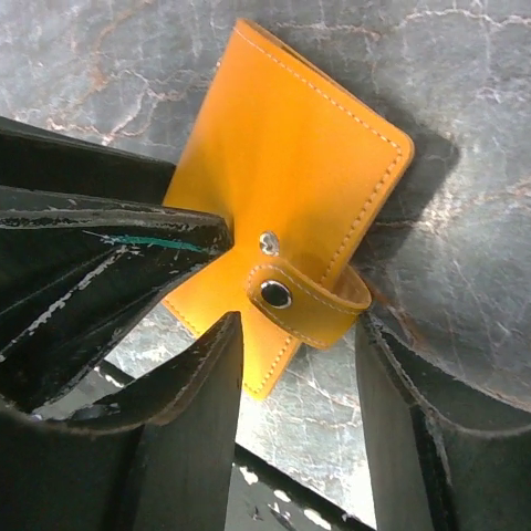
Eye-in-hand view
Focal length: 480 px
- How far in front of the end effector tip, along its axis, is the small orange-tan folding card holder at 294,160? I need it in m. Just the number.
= 0.036
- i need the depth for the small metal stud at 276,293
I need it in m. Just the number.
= 0.138
